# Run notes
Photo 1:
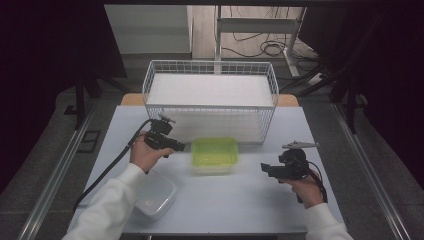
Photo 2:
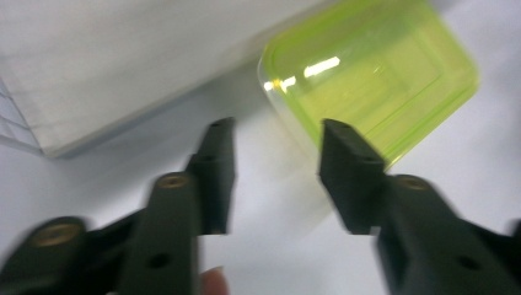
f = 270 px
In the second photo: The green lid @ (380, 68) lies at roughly 24.2 centimetres from the camera.
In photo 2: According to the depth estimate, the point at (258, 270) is 18.3 centimetres from the camera.
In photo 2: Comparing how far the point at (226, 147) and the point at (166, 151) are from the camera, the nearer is the point at (226, 147).
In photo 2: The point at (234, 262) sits 18.0 centimetres from the camera.
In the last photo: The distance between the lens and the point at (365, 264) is 20.1 centimetres.
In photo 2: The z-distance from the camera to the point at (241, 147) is 19.8 centimetres.
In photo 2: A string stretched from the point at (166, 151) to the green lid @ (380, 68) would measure 19.8 centimetres.
